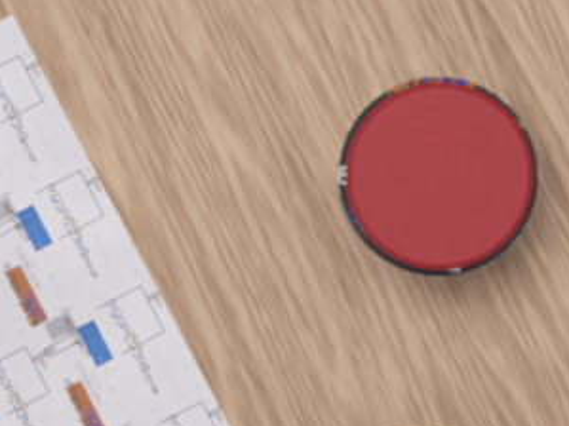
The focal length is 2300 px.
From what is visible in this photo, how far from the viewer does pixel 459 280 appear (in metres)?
0.936

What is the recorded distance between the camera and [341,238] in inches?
36.92

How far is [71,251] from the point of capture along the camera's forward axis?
0.941 meters

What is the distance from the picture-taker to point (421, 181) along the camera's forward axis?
796 mm

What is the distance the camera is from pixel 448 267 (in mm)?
797

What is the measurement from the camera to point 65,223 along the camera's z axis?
3.088 ft
